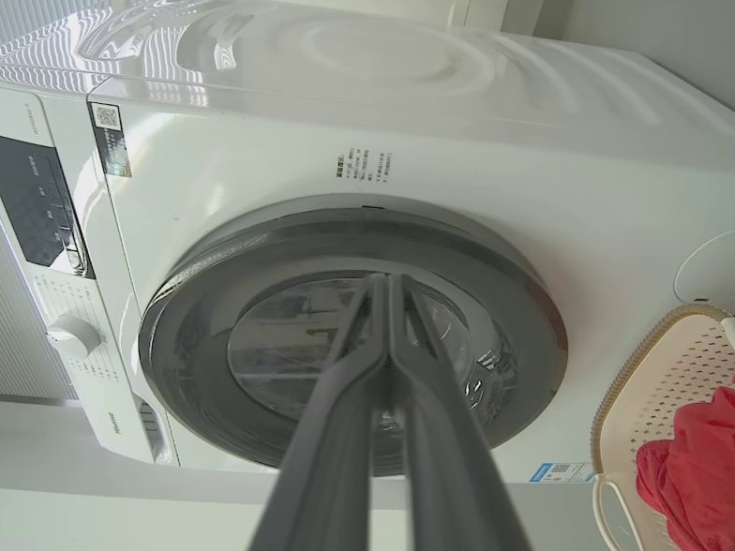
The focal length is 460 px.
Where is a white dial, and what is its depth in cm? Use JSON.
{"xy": [71, 335], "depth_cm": 51.7}
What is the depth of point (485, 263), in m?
0.415
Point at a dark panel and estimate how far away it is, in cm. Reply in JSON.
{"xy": [32, 200], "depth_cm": 43.0}
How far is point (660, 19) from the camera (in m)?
0.749
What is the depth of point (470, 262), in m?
0.416
